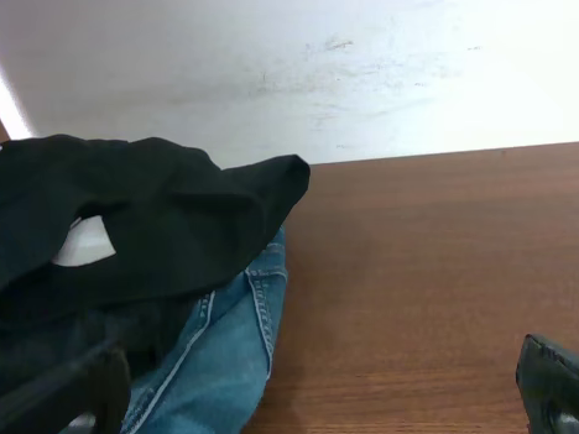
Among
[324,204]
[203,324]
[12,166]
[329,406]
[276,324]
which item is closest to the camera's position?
[12,166]

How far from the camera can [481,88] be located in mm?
535

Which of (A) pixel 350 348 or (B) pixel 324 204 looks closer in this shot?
(A) pixel 350 348

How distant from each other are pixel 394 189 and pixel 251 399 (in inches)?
13.54

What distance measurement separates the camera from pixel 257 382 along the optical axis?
0.26m

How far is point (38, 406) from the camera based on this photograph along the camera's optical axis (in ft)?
0.23

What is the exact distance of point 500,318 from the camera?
0.993 feet

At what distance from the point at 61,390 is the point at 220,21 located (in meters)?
0.56

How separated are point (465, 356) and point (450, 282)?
82 mm

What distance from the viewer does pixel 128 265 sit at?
0.746 feet

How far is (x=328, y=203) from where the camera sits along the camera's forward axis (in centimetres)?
51.2

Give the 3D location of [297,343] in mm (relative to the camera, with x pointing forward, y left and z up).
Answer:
(321, -7, -101)

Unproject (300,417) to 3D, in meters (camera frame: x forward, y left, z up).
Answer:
(0.265, -0.007, -0.132)

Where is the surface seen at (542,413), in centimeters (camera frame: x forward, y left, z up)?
(8.1, -5.4, -4.2)

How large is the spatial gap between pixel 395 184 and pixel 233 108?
0.878 feet

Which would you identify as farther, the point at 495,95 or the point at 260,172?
the point at 495,95

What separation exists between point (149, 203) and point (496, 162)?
47.3cm

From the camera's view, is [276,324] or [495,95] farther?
[495,95]

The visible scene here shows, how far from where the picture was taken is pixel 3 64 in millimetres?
632

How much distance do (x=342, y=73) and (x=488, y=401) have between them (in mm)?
449

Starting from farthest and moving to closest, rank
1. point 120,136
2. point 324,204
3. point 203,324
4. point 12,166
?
1. point 120,136
2. point 324,204
3. point 203,324
4. point 12,166

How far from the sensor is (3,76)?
639 mm

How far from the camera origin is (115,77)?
2.016 ft
